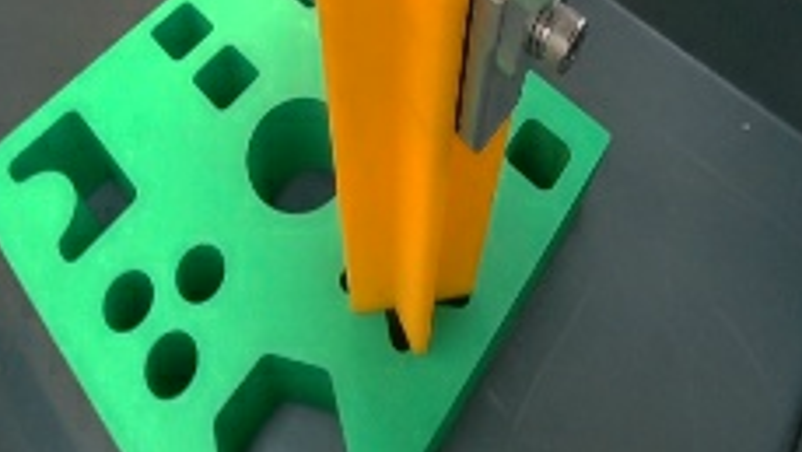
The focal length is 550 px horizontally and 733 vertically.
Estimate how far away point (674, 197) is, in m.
0.318
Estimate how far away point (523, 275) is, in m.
0.243
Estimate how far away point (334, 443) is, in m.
0.259
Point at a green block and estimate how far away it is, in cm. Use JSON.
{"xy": [169, 218], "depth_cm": 25.6}
